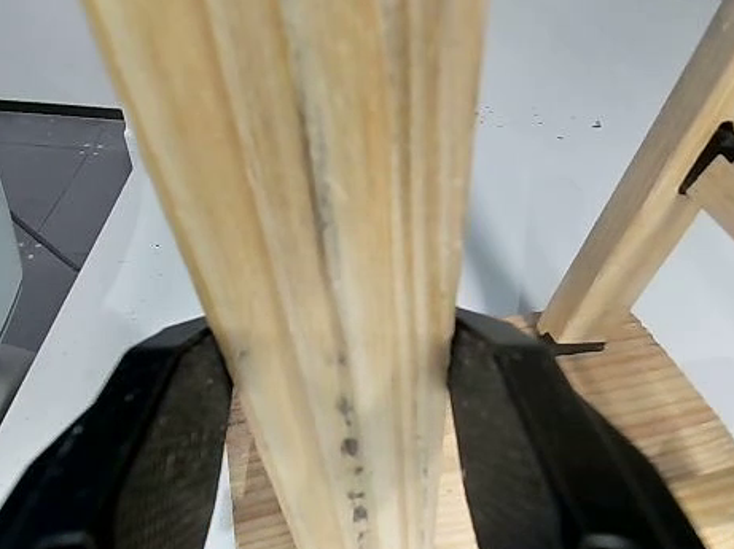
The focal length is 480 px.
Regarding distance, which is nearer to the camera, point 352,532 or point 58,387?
point 352,532

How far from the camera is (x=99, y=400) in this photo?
0.065 m

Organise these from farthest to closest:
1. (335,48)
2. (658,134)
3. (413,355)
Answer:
(658,134) > (413,355) > (335,48)

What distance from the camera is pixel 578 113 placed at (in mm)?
459

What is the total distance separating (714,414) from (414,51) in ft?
0.816

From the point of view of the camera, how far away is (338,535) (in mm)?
128

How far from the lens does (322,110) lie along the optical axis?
6.2 centimetres

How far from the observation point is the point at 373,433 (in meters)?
0.096

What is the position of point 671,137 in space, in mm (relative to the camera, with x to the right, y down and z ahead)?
(121, -54, 199)

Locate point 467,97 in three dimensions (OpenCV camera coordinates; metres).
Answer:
(0.013, -0.023, 0.065)

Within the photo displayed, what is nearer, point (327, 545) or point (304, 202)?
point (304, 202)

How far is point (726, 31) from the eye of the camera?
179 millimetres

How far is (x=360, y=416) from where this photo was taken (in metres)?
0.092

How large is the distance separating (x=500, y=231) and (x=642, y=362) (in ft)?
0.426

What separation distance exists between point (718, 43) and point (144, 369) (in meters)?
0.218

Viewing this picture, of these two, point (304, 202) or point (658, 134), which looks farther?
point (658, 134)

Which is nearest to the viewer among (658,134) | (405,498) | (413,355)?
(413,355)

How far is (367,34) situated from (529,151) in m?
0.386

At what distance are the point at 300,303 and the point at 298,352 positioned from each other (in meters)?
0.011

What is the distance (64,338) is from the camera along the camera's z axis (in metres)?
0.258

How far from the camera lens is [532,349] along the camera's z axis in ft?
0.244

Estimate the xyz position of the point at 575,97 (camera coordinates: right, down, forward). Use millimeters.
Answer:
(201, -170, 481)

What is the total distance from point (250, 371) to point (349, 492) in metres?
0.044
